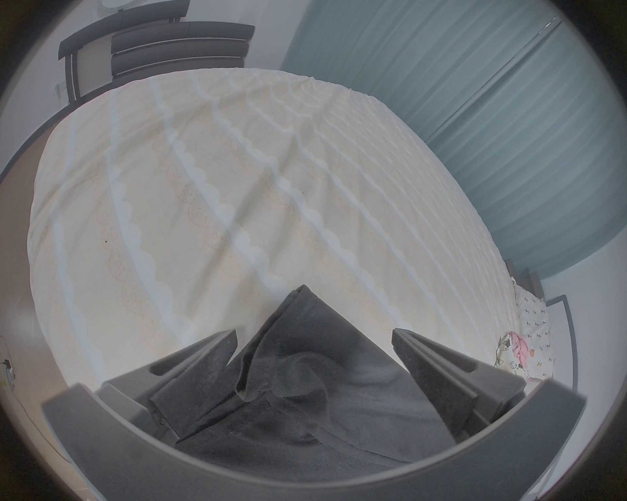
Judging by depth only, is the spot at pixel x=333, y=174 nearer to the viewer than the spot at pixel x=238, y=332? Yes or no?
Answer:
no
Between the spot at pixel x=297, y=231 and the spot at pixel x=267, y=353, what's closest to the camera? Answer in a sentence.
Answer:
Pretty sure it's the spot at pixel x=267, y=353.
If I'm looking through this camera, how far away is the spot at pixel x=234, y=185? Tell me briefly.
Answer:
About 152mm.
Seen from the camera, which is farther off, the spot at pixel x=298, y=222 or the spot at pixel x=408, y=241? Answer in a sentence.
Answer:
The spot at pixel x=408, y=241 is farther.
